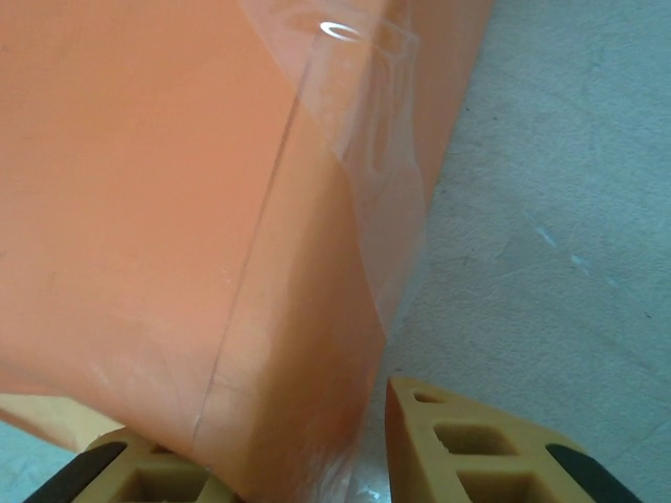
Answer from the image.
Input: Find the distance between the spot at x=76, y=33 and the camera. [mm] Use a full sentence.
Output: The distance from the camera to the spot at x=76, y=33 is 65 millimeters.
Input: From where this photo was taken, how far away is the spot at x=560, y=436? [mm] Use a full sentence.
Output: The estimated depth of the spot at x=560, y=436 from the camera is 67 millimeters.
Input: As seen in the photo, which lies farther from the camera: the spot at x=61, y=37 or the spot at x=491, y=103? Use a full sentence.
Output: Of the spot at x=61, y=37 and the spot at x=491, y=103, the one farther from the camera is the spot at x=491, y=103.
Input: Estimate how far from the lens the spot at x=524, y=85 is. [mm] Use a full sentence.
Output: The distance between the lens and the spot at x=524, y=85 is 107 millimeters.
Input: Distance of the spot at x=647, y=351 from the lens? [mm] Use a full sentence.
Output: The distance between the lens and the spot at x=647, y=351 is 94 millimeters.
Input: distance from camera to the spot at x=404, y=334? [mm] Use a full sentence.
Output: In camera coordinates, the spot at x=404, y=334 has a depth of 113 millimeters.
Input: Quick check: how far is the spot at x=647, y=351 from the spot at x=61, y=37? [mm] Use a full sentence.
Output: The spot at x=647, y=351 and the spot at x=61, y=37 are 132 millimeters apart.
